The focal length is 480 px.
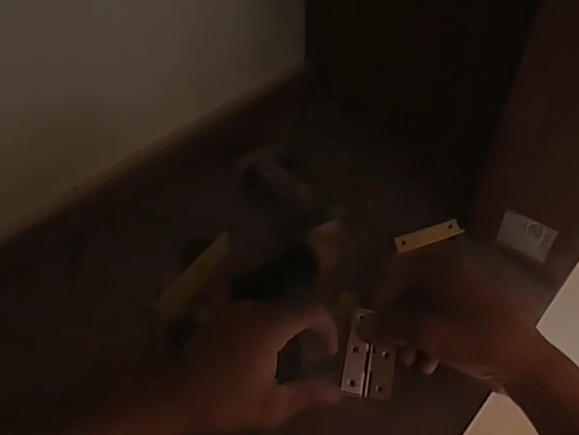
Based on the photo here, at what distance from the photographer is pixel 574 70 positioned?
0.330m

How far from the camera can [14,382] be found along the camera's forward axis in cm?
46.3

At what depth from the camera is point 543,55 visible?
34.0cm

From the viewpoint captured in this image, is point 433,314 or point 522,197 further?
point 522,197

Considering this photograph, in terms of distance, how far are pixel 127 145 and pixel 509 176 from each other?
0.387 metres

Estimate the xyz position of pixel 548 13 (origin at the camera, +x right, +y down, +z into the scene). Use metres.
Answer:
(0.177, -0.140, 0.325)

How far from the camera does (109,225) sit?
510 millimetres

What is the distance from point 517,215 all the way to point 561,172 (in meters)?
0.061

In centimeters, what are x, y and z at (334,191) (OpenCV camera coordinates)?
(4.9, -2.8, 52.3)

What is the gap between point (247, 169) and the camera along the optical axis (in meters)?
0.538

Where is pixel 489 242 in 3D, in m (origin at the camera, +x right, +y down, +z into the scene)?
(0.193, 0.024, 0.459)

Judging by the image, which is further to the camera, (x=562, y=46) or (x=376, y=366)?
(x=376, y=366)

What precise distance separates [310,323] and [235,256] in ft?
0.442

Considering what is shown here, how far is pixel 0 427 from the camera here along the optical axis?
45.6cm

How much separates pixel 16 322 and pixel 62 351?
0.054 m

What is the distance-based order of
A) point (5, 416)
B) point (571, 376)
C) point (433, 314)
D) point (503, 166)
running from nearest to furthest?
point (571, 376)
point (433, 314)
point (503, 166)
point (5, 416)

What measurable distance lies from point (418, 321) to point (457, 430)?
8.8 centimetres

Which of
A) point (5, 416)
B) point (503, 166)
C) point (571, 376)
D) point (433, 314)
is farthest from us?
point (5, 416)

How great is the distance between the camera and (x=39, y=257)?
0.471 meters

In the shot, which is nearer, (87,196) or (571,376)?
(571,376)

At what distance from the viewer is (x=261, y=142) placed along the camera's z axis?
550mm

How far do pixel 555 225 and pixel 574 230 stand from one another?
15mm

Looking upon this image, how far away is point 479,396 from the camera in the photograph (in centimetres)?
36.8
